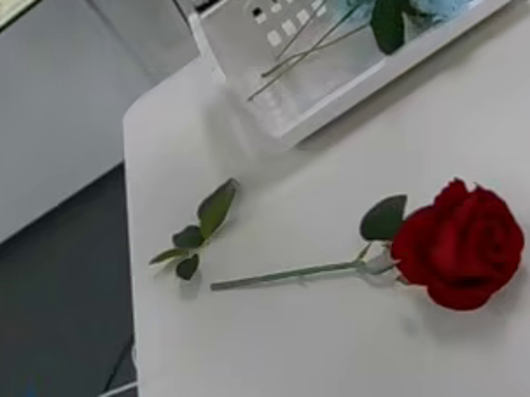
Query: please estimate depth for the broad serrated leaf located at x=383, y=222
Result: ~56.3 centimetres
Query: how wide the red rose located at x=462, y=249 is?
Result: ~8.4 centimetres
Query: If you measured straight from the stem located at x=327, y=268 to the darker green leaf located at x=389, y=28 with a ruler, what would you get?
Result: ~26.3 centimetres
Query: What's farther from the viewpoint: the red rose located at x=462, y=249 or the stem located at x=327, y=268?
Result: The stem
